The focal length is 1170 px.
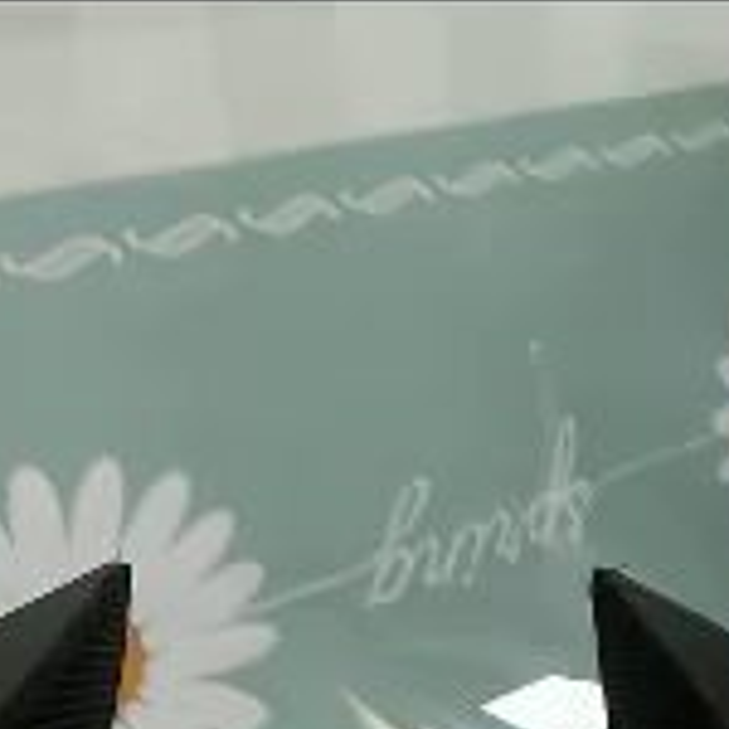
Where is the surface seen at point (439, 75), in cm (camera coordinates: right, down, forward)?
(2.4, -9.1, 37.3)

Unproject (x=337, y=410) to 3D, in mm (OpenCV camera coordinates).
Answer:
(-8, 14, 363)

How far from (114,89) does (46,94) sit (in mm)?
19

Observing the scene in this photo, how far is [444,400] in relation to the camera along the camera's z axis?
0.384 meters

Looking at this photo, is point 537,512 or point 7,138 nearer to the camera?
point 7,138

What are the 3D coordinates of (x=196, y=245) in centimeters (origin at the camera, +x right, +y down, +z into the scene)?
(-4.8, -3.4, 33.5)

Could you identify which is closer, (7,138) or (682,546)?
(7,138)

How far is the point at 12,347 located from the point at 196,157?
7.4cm

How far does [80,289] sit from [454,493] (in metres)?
0.143

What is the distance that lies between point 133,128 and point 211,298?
0.052m

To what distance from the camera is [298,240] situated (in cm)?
35.2

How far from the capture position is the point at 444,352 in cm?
38.3

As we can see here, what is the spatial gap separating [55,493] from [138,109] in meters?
0.107

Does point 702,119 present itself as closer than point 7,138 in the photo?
No

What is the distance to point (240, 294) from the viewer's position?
1.126 ft

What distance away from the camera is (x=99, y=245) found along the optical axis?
12.60 inches

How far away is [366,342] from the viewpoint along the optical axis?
367mm

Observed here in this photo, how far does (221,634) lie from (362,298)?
0.365 ft

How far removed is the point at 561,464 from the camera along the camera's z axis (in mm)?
411

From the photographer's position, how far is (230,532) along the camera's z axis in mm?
346

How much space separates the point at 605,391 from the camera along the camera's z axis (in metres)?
0.420
